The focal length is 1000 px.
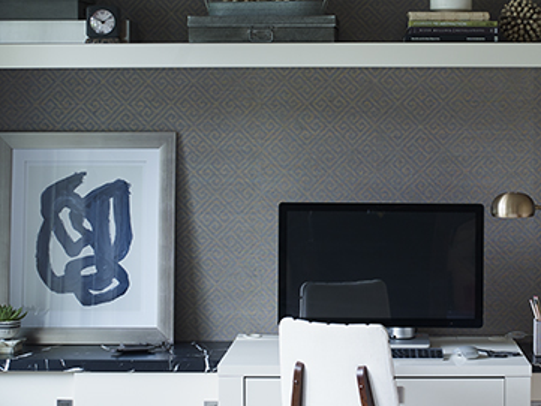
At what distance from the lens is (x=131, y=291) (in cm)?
379

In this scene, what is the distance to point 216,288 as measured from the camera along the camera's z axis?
3.79 m

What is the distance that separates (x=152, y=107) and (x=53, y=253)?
0.66 metres

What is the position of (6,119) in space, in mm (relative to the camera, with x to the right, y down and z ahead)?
(-971, -312, 3847)

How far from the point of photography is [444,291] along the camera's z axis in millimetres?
3531

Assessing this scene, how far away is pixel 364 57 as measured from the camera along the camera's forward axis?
11.1 feet

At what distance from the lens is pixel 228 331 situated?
149 inches

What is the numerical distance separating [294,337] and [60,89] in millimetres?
1450

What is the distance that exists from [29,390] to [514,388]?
165cm

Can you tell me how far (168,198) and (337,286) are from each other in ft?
2.36

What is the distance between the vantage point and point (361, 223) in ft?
11.6

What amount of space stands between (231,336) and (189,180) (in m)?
0.60

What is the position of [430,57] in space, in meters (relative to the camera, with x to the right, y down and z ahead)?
(0.55, -0.49, 3.36)

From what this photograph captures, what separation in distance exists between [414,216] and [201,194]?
0.81 meters

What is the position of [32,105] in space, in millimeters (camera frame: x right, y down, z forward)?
(-876, -362, 3833)

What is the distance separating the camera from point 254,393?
3232mm

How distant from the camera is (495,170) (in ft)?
12.0

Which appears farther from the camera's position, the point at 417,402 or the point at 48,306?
the point at 48,306

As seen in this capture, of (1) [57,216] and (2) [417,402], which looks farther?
(1) [57,216]

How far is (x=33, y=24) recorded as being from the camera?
3588mm
